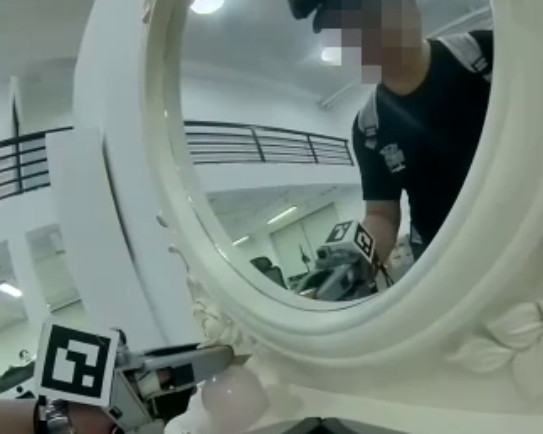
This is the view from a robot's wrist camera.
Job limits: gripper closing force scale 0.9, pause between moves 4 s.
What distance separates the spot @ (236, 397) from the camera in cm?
23.8 centimeters
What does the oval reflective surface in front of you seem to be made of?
Mirrored glass
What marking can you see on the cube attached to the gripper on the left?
It has a black and white square marker pattern, like a fiducial tag.
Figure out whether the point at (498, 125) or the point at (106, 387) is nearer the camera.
the point at (498, 125)
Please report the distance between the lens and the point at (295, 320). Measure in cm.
25.2 centimeters
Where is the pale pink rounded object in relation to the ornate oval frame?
The pale pink rounded object is next to the lower left part of the frame.
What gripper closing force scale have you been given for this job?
0.9
